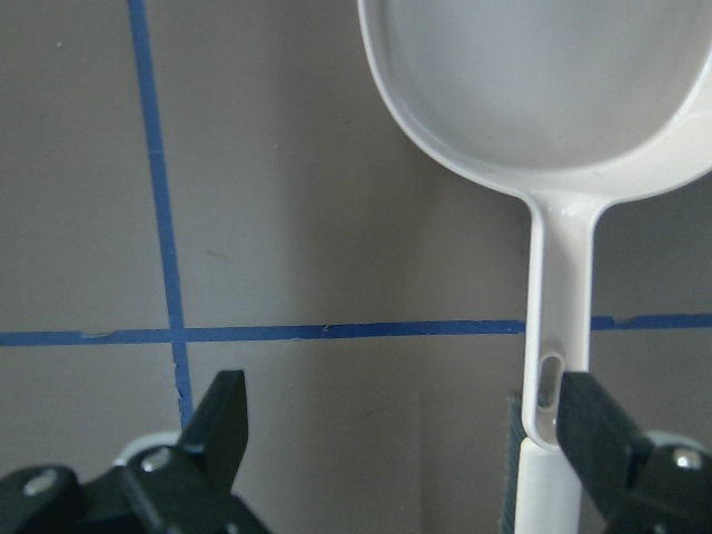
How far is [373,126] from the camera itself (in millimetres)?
321

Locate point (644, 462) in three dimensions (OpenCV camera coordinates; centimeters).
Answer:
(5.7, 4.0, 10.3)

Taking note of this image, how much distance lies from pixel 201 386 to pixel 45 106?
203 mm

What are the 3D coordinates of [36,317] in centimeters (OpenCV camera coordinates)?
(-21.8, 3.5, 34.4)

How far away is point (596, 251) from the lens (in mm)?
341

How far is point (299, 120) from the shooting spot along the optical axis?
320mm

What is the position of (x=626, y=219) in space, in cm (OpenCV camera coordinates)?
(17.4, -3.0, 33.7)

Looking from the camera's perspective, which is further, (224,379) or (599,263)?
(599,263)

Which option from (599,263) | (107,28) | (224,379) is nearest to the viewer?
(224,379)

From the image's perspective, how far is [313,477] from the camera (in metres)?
0.362

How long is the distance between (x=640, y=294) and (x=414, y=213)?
16.2 centimetres

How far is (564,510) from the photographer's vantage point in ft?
0.928

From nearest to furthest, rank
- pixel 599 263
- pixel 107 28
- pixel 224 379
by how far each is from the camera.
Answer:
pixel 224 379
pixel 107 28
pixel 599 263

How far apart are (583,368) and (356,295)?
143 millimetres

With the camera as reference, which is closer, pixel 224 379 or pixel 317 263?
pixel 224 379

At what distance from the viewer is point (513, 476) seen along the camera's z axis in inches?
14.21

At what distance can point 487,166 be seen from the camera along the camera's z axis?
0.318 metres

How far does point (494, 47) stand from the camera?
1.021 ft

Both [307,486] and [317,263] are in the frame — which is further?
[307,486]

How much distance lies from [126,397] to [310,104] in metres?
0.234

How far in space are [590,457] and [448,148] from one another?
0.228 m

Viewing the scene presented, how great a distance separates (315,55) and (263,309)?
6.49 inches

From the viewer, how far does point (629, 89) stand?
0.314 meters
